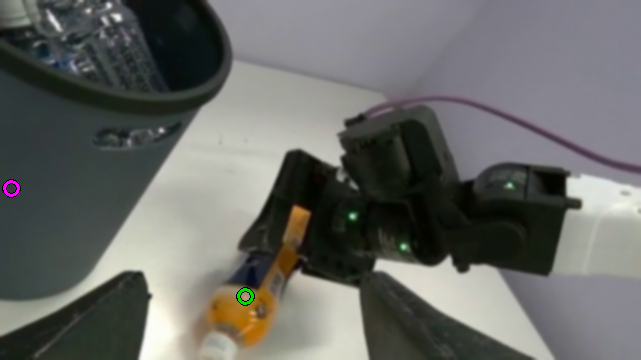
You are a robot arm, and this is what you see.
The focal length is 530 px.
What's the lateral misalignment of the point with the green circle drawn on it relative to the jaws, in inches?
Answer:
0.7 in left
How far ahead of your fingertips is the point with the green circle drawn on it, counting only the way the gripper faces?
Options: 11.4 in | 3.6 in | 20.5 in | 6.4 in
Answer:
6.4 in
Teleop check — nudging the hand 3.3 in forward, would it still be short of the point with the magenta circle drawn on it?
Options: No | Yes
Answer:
Yes
